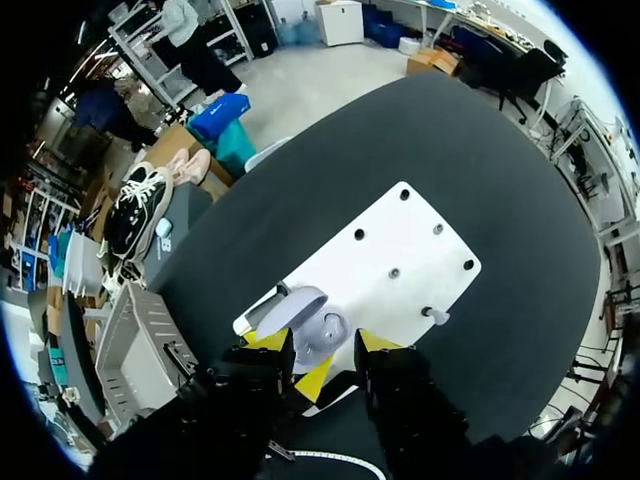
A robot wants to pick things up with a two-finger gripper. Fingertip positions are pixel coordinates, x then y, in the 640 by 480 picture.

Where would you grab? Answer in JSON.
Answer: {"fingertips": [[423, 328], [438, 301]]}

